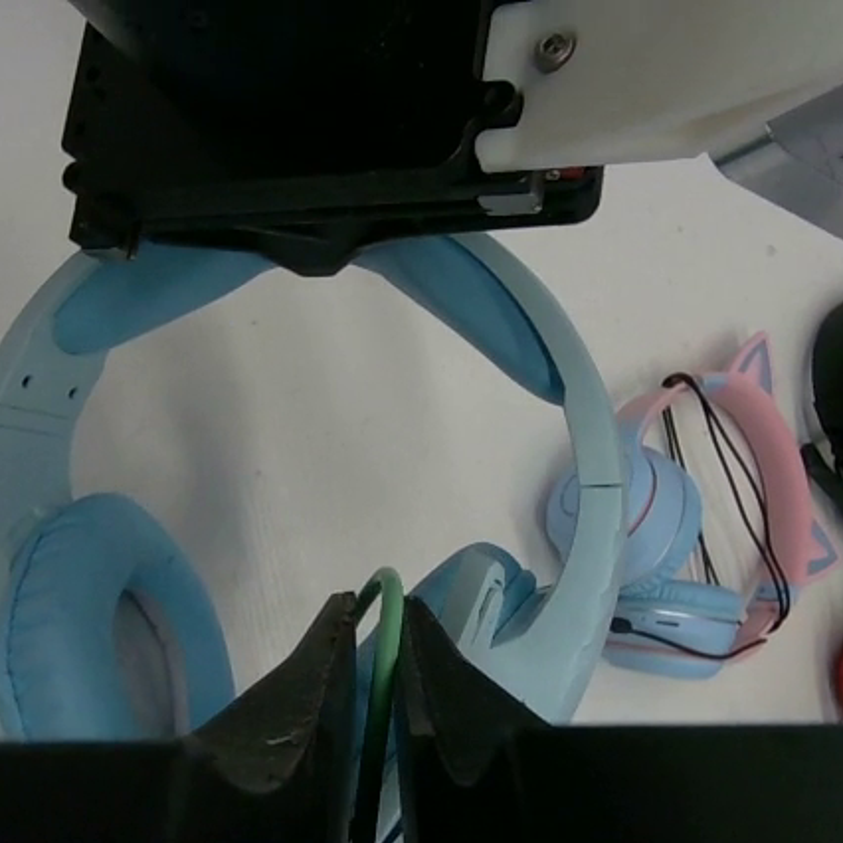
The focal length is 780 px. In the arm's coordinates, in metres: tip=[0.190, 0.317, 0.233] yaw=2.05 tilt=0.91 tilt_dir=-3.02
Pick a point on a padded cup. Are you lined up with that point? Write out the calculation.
Padded cup: pixel (54, 667)
Going straight down, the gripper lands at: (163, 529)
Error right in the image ≈ -0.054 m
Error up in the image ≈ -0.022 m
Image right, in the arm's axes = (cos(yaw), sin(yaw)) = (cos(2.05), sin(2.05)) = (-0.461, 0.887)
Image up, in the arm's axes = (-sin(yaw), cos(yaw)) = (-0.887, -0.461)
Move = error right · image right + error up · image up = -0.054 · (-0.461, 0.887) + (-0.022) · (-0.887, -0.461) = (0.044, -0.038) m
Goal = tip + move = (0.190, 0.317) + (0.044, -0.038) = (0.234, 0.279) m
Distance to move = √(0.044² + (-0.038)²) = 0.058 m
Lined up (within 0.02 m)? 0.058 ≥ 0.02, so no
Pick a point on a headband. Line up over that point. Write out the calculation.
Headband: pixel (97, 305)
Going straight down, the gripper lands at: (163, 529)
Error right in the image ≈ -0.041 m
Error up in the image ≈ 0.072 m
Image right, in the arm's axes = (cos(yaw), sin(yaw)) = (cos(2.05), sin(2.05)) = (-0.461, 0.887)
Image up, in the arm's axes = (-sin(yaw), cos(yaw)) = (-0.887, -0.461)
Move = error right · image right + error up · image up = -0.041 · (-0.461, 0.887) + 0.072 · (-0.887, -0.461) = (-0.045, -0.070) m
Goal = tip + move = (0.190, 0.317) + (-0.045, -0.070) = (0.145, 0.247) m
Distance to move = √((-0.045)² + (-0.070)²) = 0.083 m
Already lined up (within 0.02 m)? 0.083 ≥ 0.02, so no
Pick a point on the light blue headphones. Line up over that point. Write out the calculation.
Light blue headphones: pixel (84, 634)
Going straight down, the gripper lands at: (163, 529)
Error right in the image ≈ -0.047 m
Error up in the image ≈ -0.015 m
Image right, in the arm's axes = (cos(yaw), sin(yaw)) = (cos(2.05), sin(2.05)) = (-0.461, 0.887)
Image up, in the arm's axes = (-sin(yaw), cos(yaw)) = (-0.887, -0.461)
Move = error right · image right + error up · image up = -0.047 · (-0.461, 0.887) + (-0.015) · (-0.887, -0.461) = (0.035, -0.035) m
Goal = tip + move = (0.190, 0.317) + (0.035, -0.035) = (0.225, 0.282) m
Distance to move = √(0.035² + (-0.035)²) = 0.049 m
Already lined up (within 0.02 m)? 0.049 ≥ 0.02, so no
